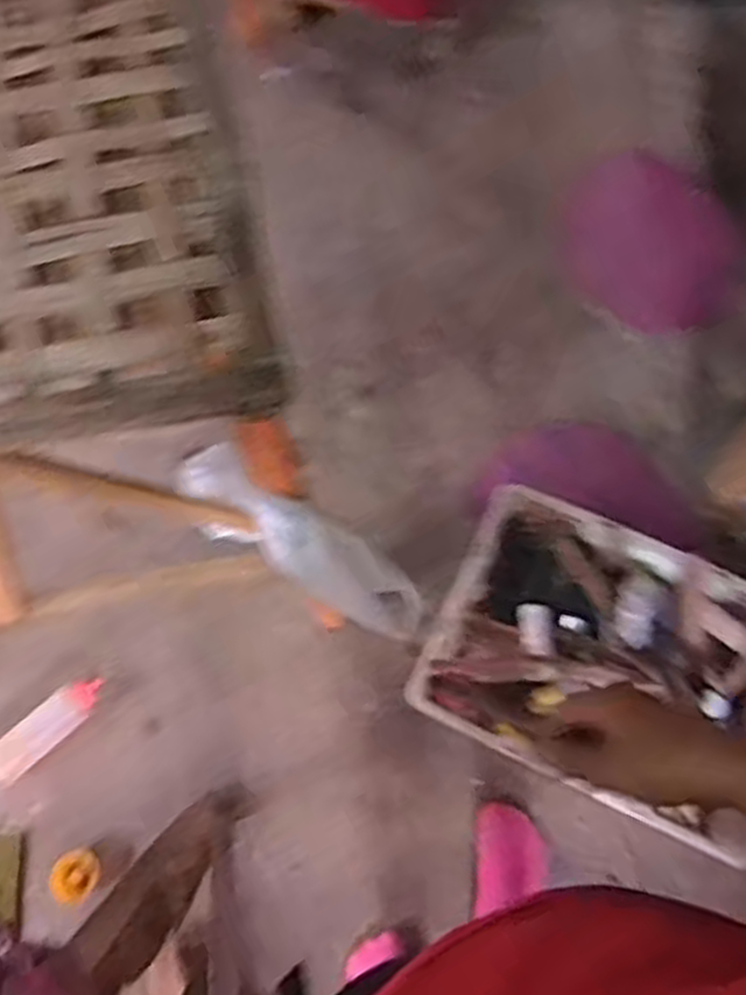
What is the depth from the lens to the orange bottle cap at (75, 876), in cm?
130.7
